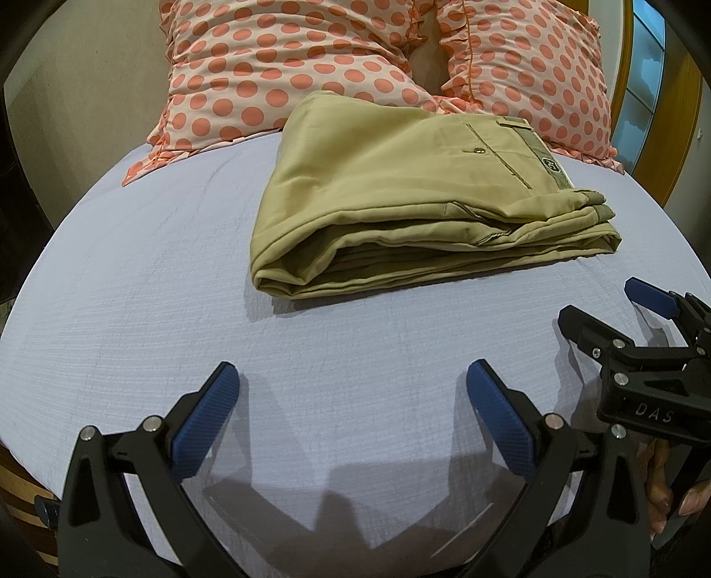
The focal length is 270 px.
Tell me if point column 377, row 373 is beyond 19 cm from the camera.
no

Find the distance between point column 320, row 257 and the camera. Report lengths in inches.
about 4.9 in

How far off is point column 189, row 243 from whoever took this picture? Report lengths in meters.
about 0.168 m

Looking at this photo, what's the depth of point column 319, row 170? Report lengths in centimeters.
about 16.9 cm

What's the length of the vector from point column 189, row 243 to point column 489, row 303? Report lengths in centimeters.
about 19.8 cm

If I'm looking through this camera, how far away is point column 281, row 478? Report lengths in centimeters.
about 8.6 cm

